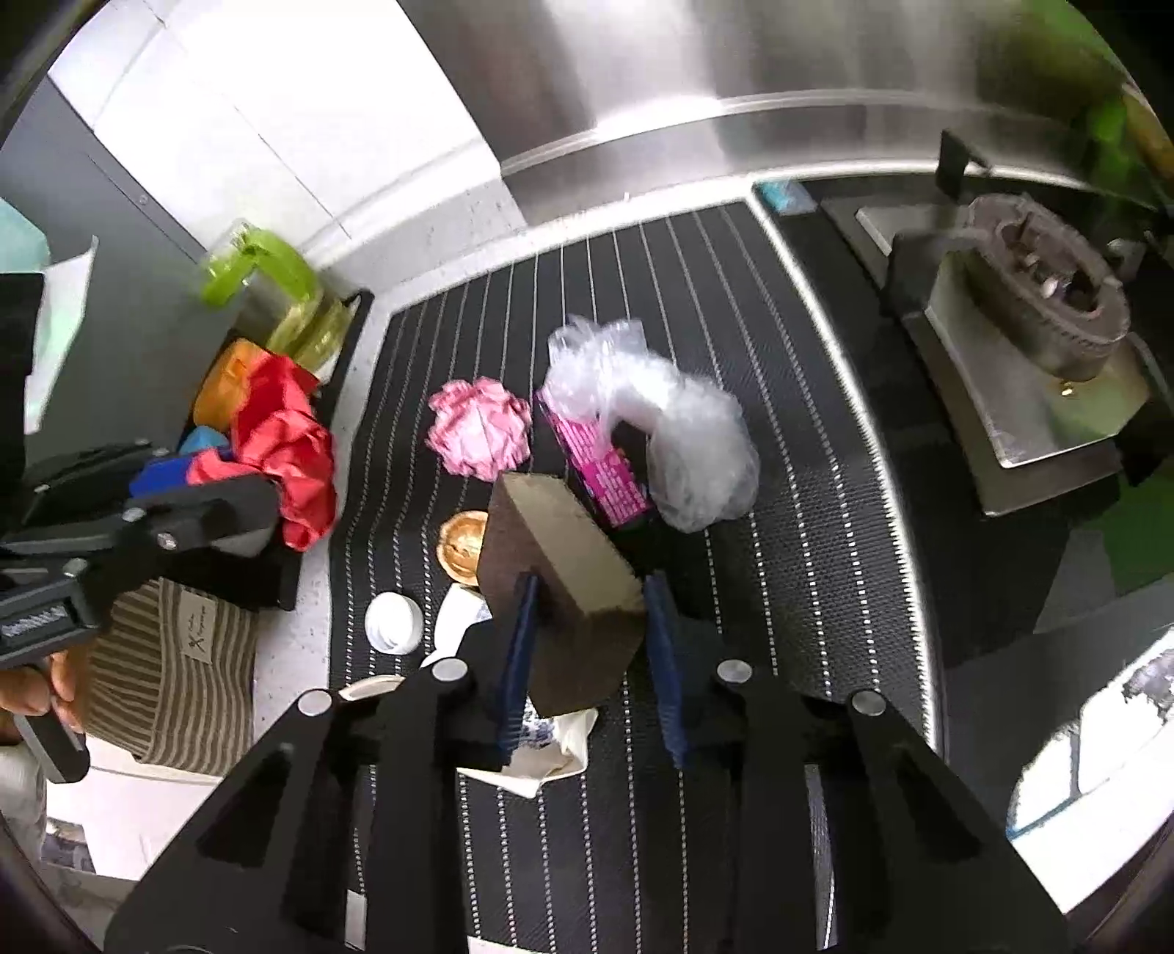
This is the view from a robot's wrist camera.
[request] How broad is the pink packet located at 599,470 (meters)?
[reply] 0.018 m
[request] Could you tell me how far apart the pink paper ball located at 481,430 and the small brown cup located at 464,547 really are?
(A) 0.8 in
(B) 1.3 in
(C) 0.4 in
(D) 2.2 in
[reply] (D) 2.2 in
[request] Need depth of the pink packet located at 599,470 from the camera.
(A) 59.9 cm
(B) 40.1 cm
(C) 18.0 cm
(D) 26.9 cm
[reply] (C) 18.0 cm
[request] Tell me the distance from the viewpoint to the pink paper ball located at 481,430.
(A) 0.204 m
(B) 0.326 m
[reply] (A) 0.204 m
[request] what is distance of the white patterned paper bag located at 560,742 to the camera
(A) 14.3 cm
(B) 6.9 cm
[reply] (A) 14.3 cm
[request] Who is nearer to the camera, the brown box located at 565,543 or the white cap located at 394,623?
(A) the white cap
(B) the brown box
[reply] (B) the brown box
